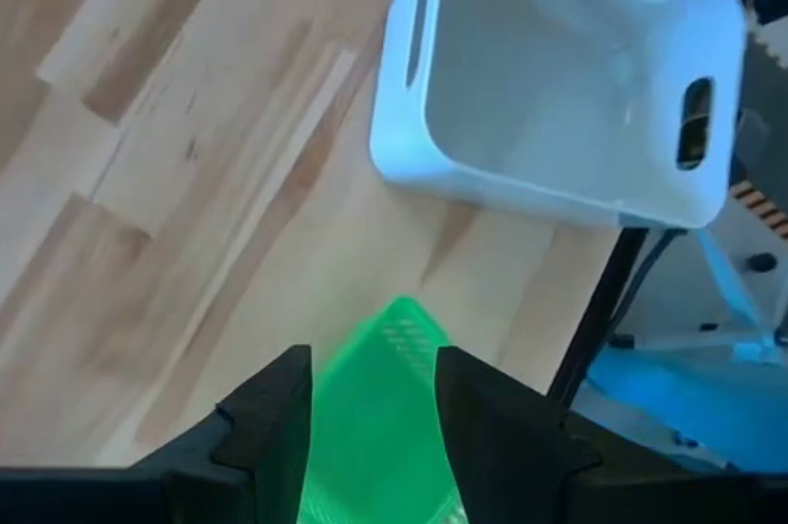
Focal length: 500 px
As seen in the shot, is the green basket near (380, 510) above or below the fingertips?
below
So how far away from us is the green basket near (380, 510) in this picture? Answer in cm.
approx. 31.0 centimeters
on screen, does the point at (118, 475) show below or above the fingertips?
below
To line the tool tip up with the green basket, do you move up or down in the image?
down
